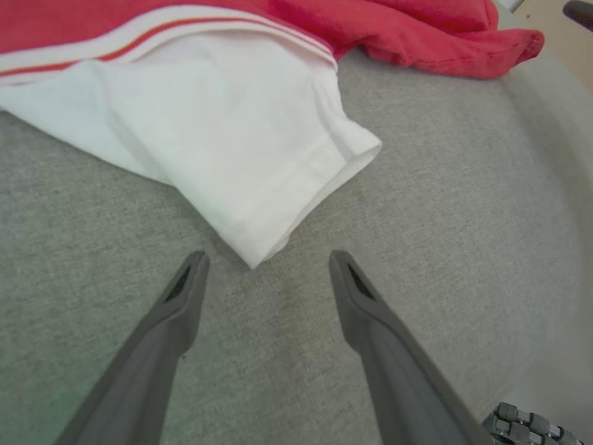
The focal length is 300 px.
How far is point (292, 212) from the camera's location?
0.12 m

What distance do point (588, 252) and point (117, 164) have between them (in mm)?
313

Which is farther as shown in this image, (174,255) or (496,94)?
(496,94)

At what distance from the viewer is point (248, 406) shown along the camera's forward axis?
4.07 inches

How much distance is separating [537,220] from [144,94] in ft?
0.81

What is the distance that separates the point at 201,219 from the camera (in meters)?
0.12

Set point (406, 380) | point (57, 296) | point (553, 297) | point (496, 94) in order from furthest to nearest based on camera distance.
point (496, 94)
point (553, 297)
point (57, 296)
point (406, 380)

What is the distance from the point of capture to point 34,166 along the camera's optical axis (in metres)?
0.10

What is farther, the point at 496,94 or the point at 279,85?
the point at 496,94

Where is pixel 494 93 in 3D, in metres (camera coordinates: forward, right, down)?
(0.261, 0.162, -0.106)

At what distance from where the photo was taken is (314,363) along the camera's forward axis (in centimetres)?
11.8

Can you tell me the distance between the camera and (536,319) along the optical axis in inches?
7.40

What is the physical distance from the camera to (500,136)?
0.24 metres

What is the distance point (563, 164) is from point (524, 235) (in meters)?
0.11

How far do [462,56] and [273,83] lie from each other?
0.18m

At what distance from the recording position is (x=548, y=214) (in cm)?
22.5

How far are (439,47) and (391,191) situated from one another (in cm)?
12.9

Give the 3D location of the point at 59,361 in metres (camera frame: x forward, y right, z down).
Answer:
(0.083, -0.070, 0.042)

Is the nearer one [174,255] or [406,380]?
[406,380]

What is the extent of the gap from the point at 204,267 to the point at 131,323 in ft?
0.10

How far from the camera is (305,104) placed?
0.429 ft

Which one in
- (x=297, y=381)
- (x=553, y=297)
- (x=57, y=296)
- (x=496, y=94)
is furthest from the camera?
(x=496, y=94)

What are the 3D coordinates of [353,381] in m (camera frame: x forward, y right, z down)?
(0.123, 0.022, 0.062)
